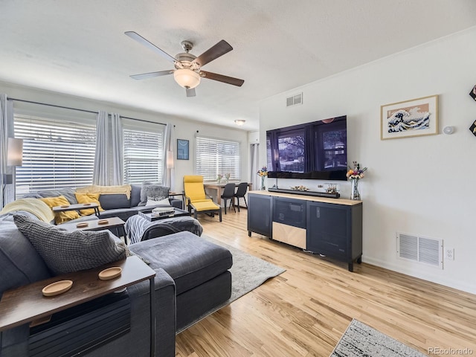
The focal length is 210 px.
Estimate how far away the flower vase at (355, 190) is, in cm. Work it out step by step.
Edges: (355, 178), (355, 200)
Physical span ≈ 28.5 cm
Span in the image = 200 − 178 = 22 px
Depth = focal length × physical span ÷ span in the image = 210 × 28.5 ÷ 22 = 272.0 cm
